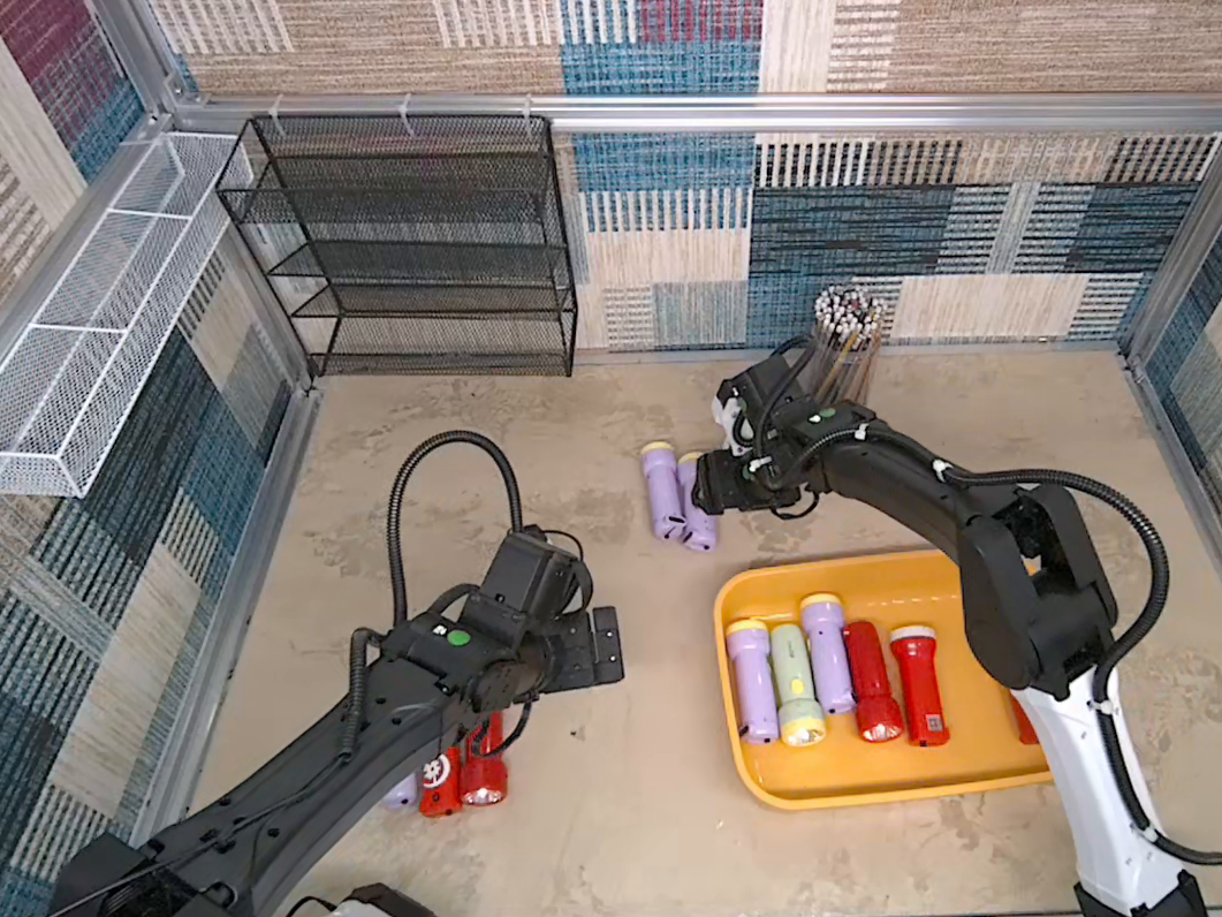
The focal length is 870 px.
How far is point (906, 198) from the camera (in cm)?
108.4
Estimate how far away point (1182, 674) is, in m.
0.926
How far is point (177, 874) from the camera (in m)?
0.424
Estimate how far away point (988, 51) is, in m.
0.935
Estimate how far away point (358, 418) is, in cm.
116.6
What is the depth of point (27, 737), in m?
0.752
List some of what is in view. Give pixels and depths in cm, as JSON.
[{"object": "black mesh shelf rack", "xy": [392, 237], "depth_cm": 111.0}]
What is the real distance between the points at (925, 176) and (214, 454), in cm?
92.2
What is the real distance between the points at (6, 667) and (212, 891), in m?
0.459
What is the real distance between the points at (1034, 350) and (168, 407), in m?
1.113
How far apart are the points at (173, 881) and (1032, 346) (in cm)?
117.5
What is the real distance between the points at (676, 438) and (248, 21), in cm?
65.2
